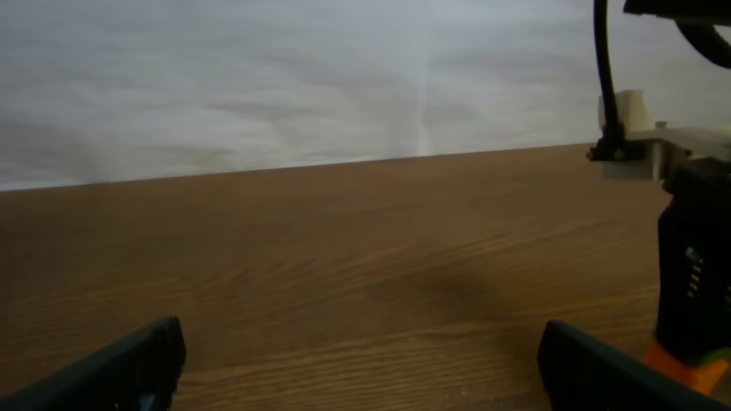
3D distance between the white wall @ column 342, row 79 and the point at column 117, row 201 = 38.3 cm
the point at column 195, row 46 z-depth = 52.1 cm
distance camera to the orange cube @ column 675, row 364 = 22.0 cm
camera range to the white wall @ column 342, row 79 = 59.0 cm
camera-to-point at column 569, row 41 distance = 63.5 cm
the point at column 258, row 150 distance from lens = 61.9 cm
